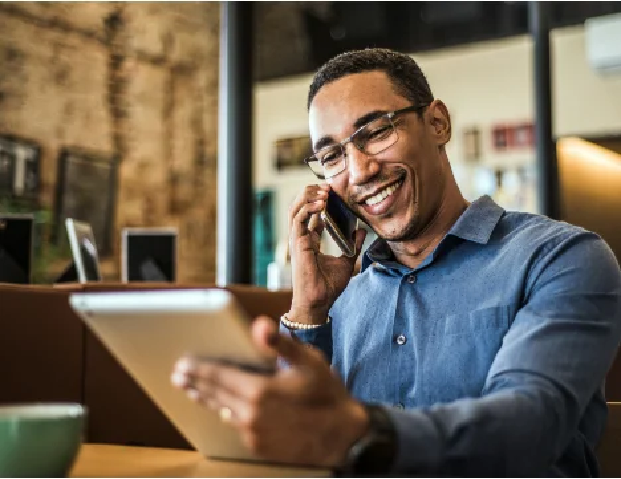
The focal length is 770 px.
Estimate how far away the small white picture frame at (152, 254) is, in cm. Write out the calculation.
Edge pixels: (121, 254), (176, 254)
Physical size ≈ 18.3 cm
Apparent size = 176 - 121 = 55 px
Depth = focal length * physical size / apparent size = 770 * 18.3 / 55 = 256.2 cm
